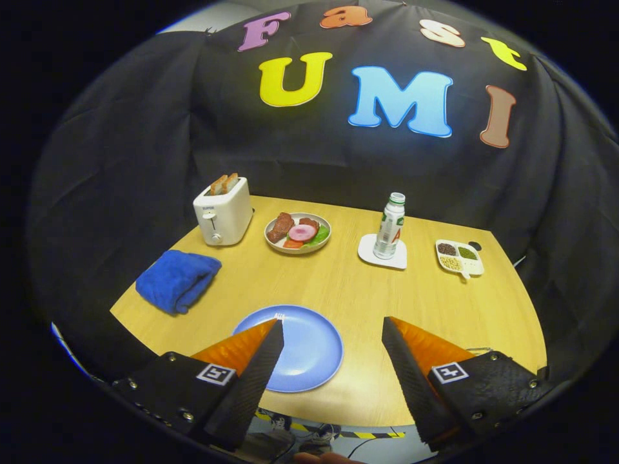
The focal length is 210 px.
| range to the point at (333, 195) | 79 centimetres. |
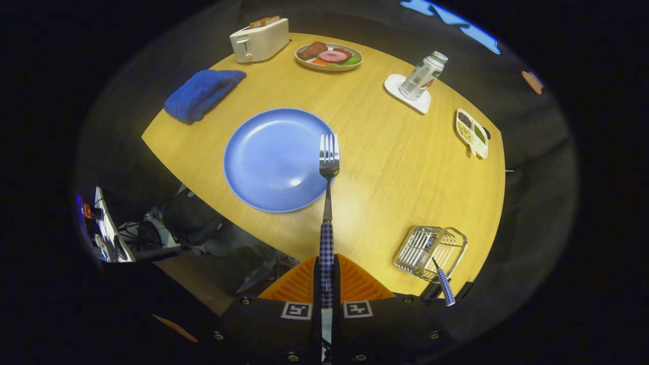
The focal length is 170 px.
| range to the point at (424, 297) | 25 centimetres. |
